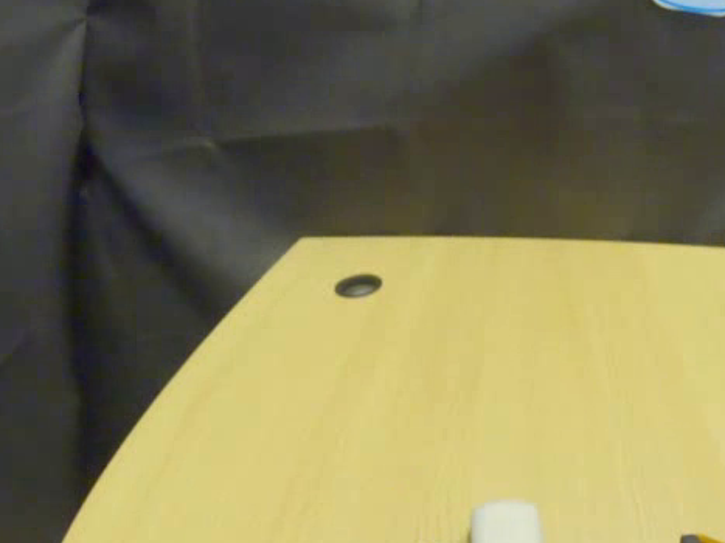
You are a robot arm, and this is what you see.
* **nearer item, the surface at x=301, y=536 vs the wooden desk at x=499, y=379:** The surface at x=301, y=536
* **measured distance the wooden desk at x=499, y=379 to the surface at x=645, y=151:** 38 cm
* **the surface at x=568, y=359 z distance from camera:** 40 cm
